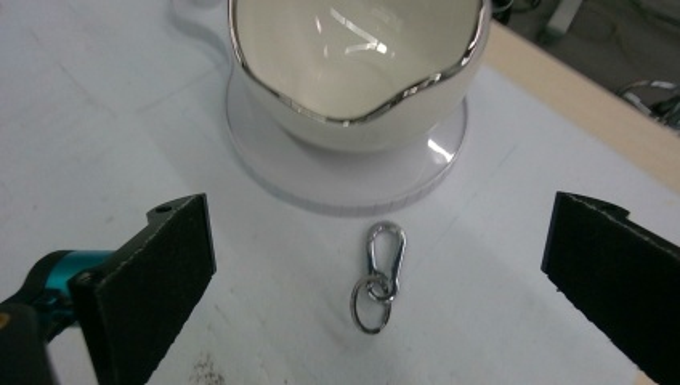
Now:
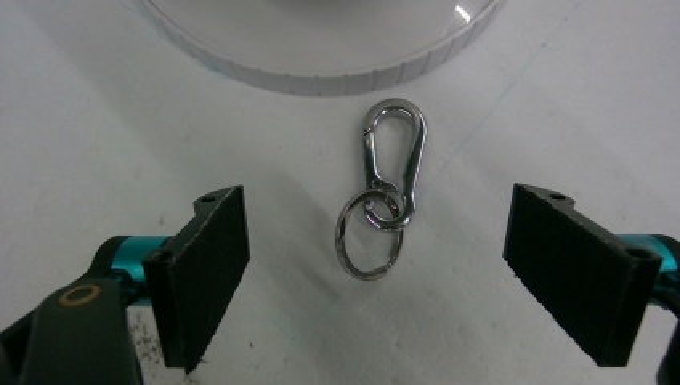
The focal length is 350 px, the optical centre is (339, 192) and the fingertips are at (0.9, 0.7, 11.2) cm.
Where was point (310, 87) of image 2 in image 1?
[336, 211]
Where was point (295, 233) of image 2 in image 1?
[320, 303]
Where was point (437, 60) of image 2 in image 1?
[412, 200]
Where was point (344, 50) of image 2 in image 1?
[357, 192]
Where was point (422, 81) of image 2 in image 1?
[404, 210]
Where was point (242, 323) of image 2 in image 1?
[280, 365]
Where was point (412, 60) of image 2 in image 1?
[397, 200]
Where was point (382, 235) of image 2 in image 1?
[377, 307]
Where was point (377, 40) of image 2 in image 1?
[377, 188]
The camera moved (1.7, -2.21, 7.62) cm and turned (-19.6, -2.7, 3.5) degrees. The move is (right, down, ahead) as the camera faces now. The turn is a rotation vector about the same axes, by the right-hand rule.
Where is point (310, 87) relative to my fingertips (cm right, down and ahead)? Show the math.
Same point in image 1: (336, 211)
Lens distortion: small
Without the rotation = (336, 211) rotated by (19.6, 2.7, -3.5) degrees = (350, 88)
Shift in x = 350 - 310 = 40 px
Pixels from centre = 350 - 339 = 11 px
Depth = (focal length * move right - pixels from centre * move ahead) / shift = (350 * 1.7 - 11 * 7.62) / 40 = (595 - 83.82) / 40 = 511.18 / 40 = 12.8 cm
Right of the camera = (x - centre x) * depth / focal length = (310 - 339) * 12.8 / 350 = -1.1 cm
Down from the camera = (y - centre y) * depth / focal length = (87 - 192) * 12.8 / 350 = -3.8 cm
Offset = (right, down, depth) - fingertips = (-1.1, -3.8, 12.8) - (0.9, 0.7, 11.2) = (-2.0, -4.5, 1.6) cm
Is that point where the fingertips would close? no
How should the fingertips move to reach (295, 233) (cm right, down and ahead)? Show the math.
Same point in image 1: (320, 303)
Lens distortion: small
Without the rotation = (320, 303) rotated by (19.6, 2.7, -3.5) degrees = (340, 180)
Shift in y = 180 - 233 = -53 px
Pixels from centre = 180 - 192 = -12 px
Depth = (focal length * move down - pixels from centre * move ahead) / shift = (350 * (-2.21) - (-12) * 7.62) / (-53) = (-773.5 - (-91.44)) / (-53) = -682.06 / (-53) = 12.9 cm
Right of the camera = (x - centre x) * depth / focal length = (295 - 339) * 12.9 / 350 = -1.6 cm
Down from the camera = (y - centre y) * depth / focal length = (233 - 192) * 12.9 / 350 = 1.5 cm
Offset = (right, down, depth) - fingertips = (-1.6, 1.5, 12.9) - (0.9, 0.7, 11.2) = (-2.5, 0.8, 1.7) cm
Is that point where the fingertips would close? maybe
